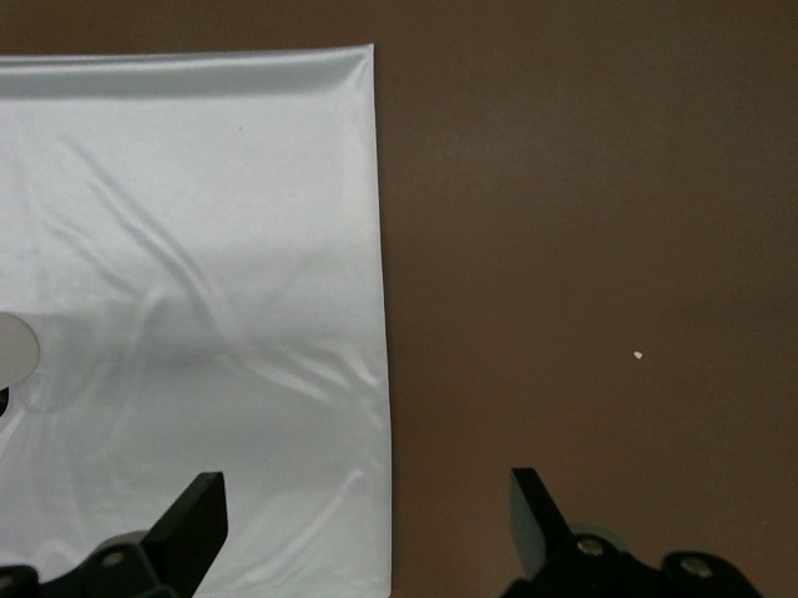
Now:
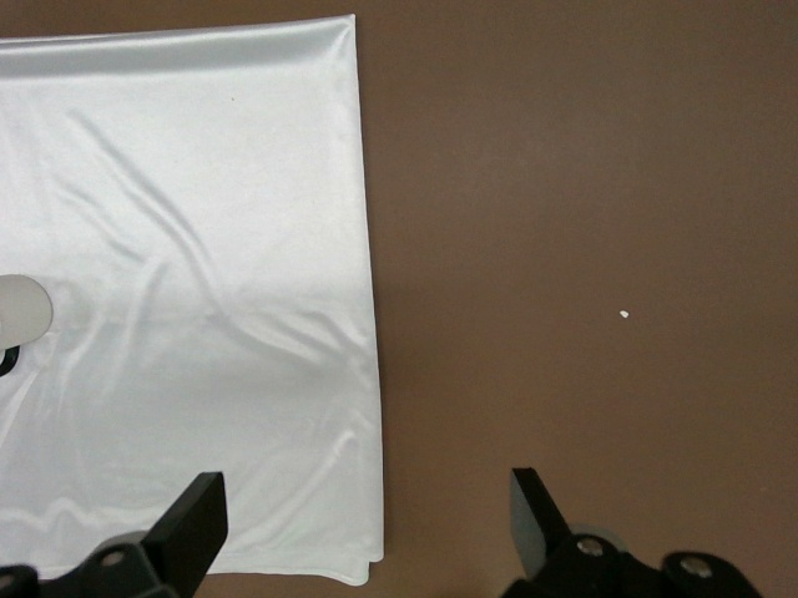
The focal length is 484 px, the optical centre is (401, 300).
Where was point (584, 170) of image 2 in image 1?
[604, 212]
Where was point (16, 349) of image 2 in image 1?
[6, 391]
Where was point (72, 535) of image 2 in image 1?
hidden
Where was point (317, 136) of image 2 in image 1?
[330, 170]
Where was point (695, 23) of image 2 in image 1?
[721, 67]
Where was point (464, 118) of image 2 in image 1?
[485, 157]
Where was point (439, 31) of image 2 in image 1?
[461, 65]
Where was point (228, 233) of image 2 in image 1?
[234, 269]
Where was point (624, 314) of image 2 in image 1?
[638, 356]
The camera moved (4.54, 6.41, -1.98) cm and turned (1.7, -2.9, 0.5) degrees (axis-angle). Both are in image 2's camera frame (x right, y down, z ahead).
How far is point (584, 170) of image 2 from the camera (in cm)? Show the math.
Match in image 1: (604, 212)
Lens distortion: small
With the camera's turn undone = (604, 212) rotated by (-1.7, 2.9, -0.5) degrees = (632, 223)
Shift in y = 223 - 170 = 53 px
Pixels from centre = 223 - 300 = -77 px
Depth = (focal length * move down - pixels from centre * move ahead) / shift = (484 * 6.41 - (-77) * (-1.98)) / 53 = (3102.44 - 152.46) / 53 = 2949.98 / 53 = 55.7 cm
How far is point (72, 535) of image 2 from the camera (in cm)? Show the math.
Match in image 1: hidden, so can't triangulate
Depth: about 66.8 cm
